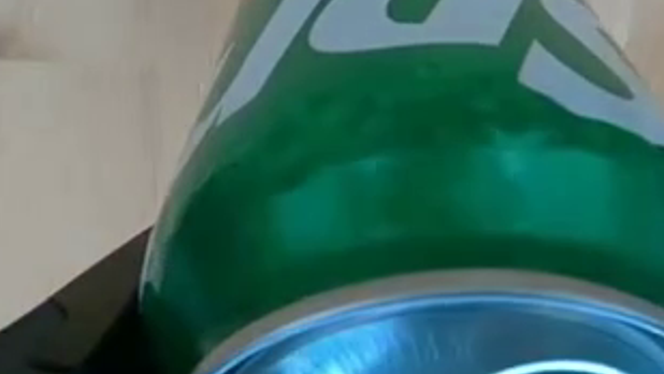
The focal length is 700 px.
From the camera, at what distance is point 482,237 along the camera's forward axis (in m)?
0.058

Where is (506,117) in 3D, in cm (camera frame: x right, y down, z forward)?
(1.5, -0.6, 6.1)

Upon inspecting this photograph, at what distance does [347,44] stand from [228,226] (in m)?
0.023

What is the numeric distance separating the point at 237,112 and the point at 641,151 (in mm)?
39

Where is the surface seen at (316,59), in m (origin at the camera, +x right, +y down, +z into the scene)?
(-0.002, -0.013, 0.072)

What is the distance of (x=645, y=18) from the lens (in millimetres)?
202

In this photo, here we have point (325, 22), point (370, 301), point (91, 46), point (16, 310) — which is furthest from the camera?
point (16, 310)

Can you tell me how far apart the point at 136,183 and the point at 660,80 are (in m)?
0.164

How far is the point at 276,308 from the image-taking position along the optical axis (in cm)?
6.0

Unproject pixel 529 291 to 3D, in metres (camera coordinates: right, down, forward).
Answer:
(0.016, 0.008, 0.057)

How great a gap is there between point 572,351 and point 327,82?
3.3 centimetres

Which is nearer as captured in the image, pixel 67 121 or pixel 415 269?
pixel 415 269

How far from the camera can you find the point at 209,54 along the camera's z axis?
20.5 centimetres

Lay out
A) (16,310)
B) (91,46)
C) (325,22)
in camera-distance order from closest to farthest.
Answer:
(325,22) < (91,46) < (16,310)

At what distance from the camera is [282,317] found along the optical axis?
0.058 metres

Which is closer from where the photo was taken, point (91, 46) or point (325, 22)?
point (325, 22)

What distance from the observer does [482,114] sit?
2.40 inches

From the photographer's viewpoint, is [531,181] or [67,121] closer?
[531,181]

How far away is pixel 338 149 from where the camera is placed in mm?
61

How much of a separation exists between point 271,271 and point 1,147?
0.601ft

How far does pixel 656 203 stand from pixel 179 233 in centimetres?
4.5

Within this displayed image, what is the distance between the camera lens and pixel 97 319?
75 mm

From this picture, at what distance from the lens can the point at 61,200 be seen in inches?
8.78
